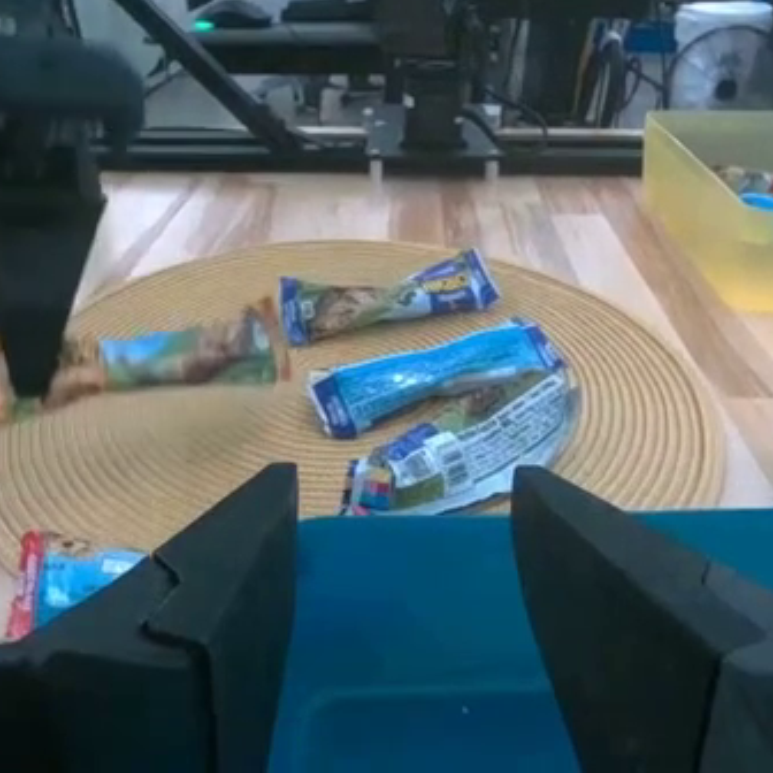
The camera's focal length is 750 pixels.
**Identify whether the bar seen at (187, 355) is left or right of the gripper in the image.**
left

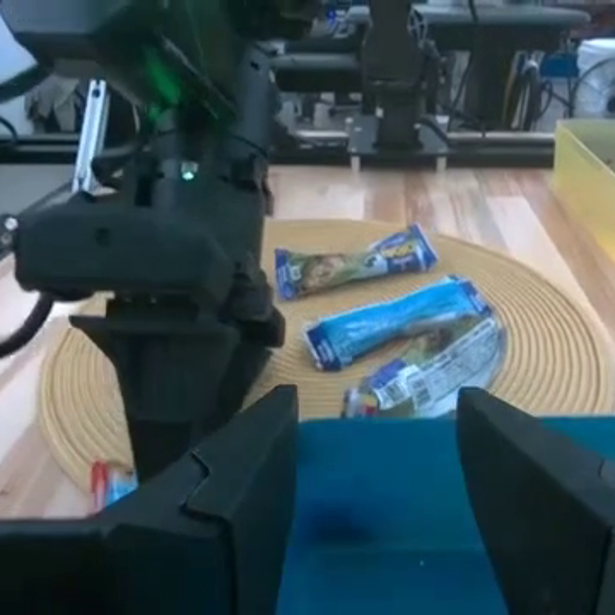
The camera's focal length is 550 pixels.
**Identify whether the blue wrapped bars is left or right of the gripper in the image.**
right

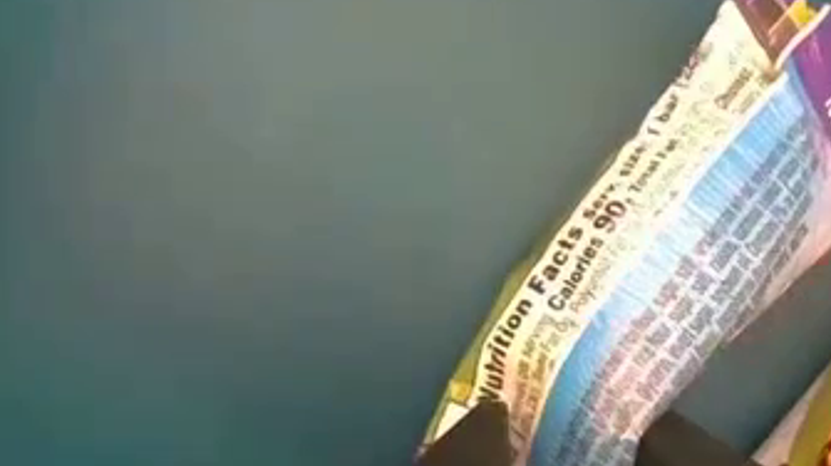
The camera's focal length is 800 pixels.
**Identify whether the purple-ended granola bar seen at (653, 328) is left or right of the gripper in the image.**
right

